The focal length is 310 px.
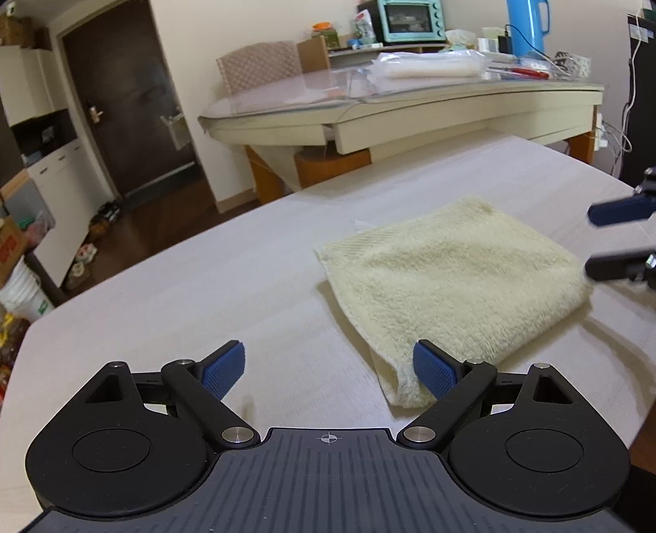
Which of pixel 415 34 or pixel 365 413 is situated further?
pixel 415 34

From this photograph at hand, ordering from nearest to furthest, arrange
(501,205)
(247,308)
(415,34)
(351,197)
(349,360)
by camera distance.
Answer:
(349,360), (247,308), (501,205), (351,197), (415,34)

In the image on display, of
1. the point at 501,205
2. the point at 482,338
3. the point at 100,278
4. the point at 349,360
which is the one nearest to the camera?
the point at 482,338

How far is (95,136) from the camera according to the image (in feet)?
7.462

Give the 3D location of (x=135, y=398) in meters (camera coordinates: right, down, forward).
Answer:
(-0.051, 0.034, 0.065)

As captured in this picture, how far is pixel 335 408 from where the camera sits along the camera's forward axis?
15.0 centimetres

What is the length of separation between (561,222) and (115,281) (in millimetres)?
473

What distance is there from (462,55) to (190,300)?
0.523 m

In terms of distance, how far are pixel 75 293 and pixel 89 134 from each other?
1.773 metres

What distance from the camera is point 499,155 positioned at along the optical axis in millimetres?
345

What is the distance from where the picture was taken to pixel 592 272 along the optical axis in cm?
14.4

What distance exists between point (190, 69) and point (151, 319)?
1650mm

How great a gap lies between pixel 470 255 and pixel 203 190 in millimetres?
2389

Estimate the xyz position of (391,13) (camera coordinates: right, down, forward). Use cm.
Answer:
(34.8, -138.2, 124.0)

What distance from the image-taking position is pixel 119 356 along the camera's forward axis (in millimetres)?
207

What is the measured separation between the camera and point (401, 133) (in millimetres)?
368

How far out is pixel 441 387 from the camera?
0.337 feet

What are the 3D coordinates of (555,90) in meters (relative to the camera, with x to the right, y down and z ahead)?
(0.480, -0.374, 0.437)

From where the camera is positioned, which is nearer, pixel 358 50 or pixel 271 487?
pixel 271 487

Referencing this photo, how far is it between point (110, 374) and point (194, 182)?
8.974 feet

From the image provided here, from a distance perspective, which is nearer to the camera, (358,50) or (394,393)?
(394,393)

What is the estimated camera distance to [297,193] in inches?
14.22

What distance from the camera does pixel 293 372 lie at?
0.173 m
